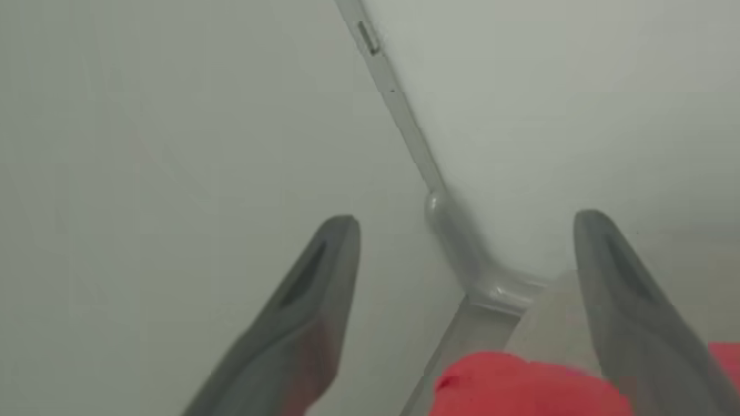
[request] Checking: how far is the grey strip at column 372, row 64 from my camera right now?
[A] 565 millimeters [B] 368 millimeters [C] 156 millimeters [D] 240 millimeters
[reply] [A] 565 millimeters
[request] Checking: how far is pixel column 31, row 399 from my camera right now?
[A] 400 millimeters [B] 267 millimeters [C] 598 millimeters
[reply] [A] 400 millimeters
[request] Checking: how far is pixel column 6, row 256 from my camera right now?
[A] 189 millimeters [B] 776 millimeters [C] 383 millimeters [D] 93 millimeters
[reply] [C] 383 millimeters
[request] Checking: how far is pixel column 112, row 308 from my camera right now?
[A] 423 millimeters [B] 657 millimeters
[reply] [A] 423 millimeters
